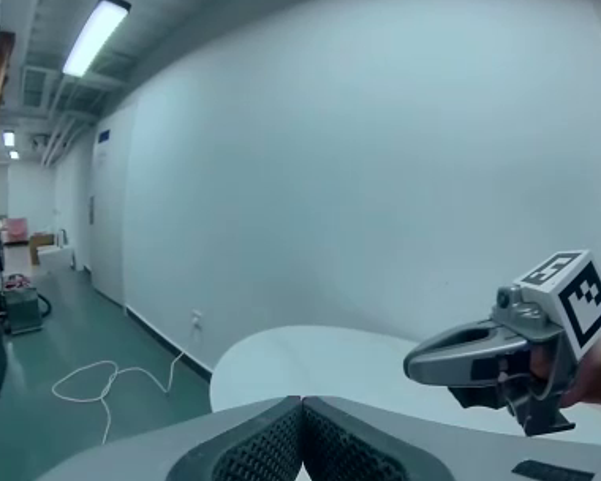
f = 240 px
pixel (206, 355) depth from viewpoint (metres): 1.3
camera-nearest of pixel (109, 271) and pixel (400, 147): pixel (400, 147)
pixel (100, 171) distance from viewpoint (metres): 2.2
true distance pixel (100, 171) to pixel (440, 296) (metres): 3.2
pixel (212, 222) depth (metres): 1.3
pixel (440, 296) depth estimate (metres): 0.7
